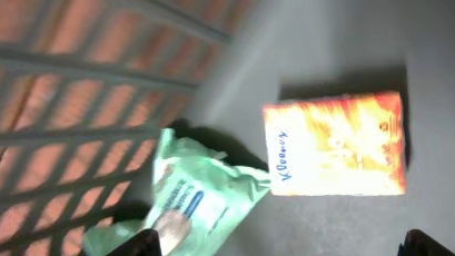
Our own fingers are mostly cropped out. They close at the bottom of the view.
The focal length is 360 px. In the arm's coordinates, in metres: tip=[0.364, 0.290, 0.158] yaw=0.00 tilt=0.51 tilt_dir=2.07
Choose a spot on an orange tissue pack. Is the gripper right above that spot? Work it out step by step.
Orange tissue pack: pixel (336, 143)
Where the gripper would land: (323, 184)
Gap right in the picture ≈ 0.006 m
Gap up in the picture ≈ 0.022 m
Picture right, in the arm's axes = (cos(yaw), sin(yaw)) = (cos(0.00), sin(0.00)) = (1.000, 0.000)
Picture up, in the arm's axes = (-sin(yaw), cos(yaw)) = (0.000, 1.000)
Move = gap right × picture right + gap up × picture up = 0.006 × (1.000, 0.000) + 0.022 × (0.000, 1.000) = (0.006, 0.022) m
New position = tip + move = (0.364, 0.290) + (0.006, 0.022) = (0.370, 0.312) m
Length of the move = √(0.006² + 0.022²) = 0.023 m
Lined up (within 0.02 m)? 0.023 ≥ 0.02, so no
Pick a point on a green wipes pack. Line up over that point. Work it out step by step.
Green wipes pack: pixel (186, 205)
Where the gripper would land: (323, 184)
Gap right in the picture ≈ -0.081 m
Gap up in the picture ≈ -0.018 m
Picture right, in the arm's axes = (cos(yaw), sin(yaw)) = (cos(0.00), sin(0.00)) = (1.000, 0.000)
Picture up, in the arm's axes = (-sin(yaw), cos(yaw)) = (0.000, 1.000)
Move = gap right × picture right + gap up × picture up = -0.081 × (1.000, 0.000) + (-0.018) × (0.000, 1.000) = (-0.081, -0.018) m
New position = tip + move = (0.364, 0.290) + (-0.081, -0.018) = (0.283, 0.272) m
Length of the move = √((-0.081)² + (-0.018)²) = 0.083 m
Lined up to begin with (within 0.02 m)? 0.083 ≥ 0.02, so no
